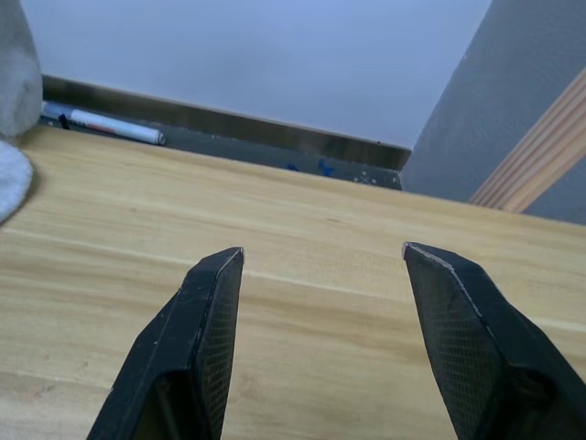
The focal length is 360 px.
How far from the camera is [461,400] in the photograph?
72mm

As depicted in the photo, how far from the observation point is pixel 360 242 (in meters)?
0.274

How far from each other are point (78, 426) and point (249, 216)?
16.1 cm

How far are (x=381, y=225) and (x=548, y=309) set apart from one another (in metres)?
0.139

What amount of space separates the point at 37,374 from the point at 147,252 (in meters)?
0.088

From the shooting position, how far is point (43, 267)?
0.734 feet

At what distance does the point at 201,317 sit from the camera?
6.7 cm

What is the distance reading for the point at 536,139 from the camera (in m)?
0.292

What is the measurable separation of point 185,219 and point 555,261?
12.02 inches

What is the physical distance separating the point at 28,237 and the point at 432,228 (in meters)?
0.298

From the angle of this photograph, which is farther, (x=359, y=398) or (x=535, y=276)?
(x=535, y=276)

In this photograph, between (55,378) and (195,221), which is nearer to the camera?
(55,378)

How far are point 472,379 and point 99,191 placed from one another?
0.888 ft

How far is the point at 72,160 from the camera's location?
0.279 metres

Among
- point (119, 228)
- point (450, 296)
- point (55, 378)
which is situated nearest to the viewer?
point (450, 296)

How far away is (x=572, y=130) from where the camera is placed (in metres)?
0.265

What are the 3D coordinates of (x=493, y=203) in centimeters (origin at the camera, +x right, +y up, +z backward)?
(19.5, 1.4, -34.5)

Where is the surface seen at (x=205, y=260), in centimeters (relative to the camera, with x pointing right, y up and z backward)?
(-2.1, -1.0, -8.7)

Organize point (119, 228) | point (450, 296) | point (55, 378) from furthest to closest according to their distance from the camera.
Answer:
point (119, 228), point (55, 378), point (450, 296)

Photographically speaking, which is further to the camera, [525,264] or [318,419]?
[525,264]

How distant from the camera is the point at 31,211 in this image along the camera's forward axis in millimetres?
247

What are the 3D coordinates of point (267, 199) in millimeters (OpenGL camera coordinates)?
(-20, 15, -285)

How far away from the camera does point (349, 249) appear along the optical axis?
26.8cm
